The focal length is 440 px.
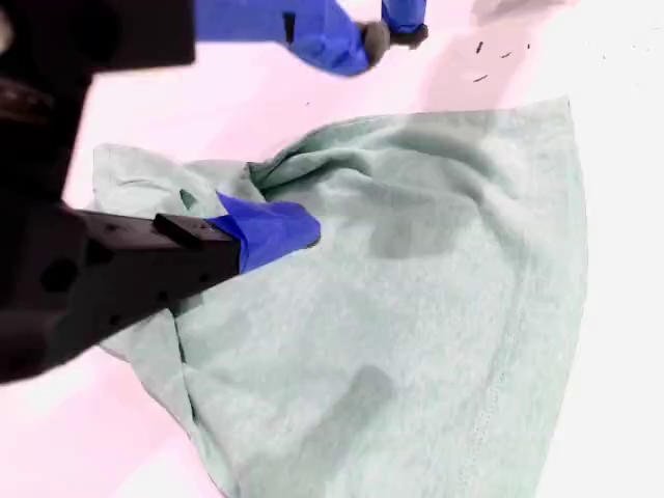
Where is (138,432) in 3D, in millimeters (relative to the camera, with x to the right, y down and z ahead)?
(-83, 81, 175)

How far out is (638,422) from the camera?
135 millimetres

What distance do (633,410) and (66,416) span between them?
208 mm

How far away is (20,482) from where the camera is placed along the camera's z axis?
0.175m

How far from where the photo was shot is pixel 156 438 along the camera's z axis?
0.559 ft

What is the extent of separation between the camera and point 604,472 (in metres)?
0.128

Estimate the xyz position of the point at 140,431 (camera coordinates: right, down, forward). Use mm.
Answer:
(-82, 80, 174)

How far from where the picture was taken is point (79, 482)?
0.554 feet

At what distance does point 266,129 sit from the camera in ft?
0.912

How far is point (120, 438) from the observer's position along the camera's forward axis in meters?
0.175

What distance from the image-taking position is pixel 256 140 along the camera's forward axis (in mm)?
272

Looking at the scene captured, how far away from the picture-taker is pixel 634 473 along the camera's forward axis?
0.127 metres

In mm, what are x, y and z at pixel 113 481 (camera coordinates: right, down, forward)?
(-87, 96, 166)
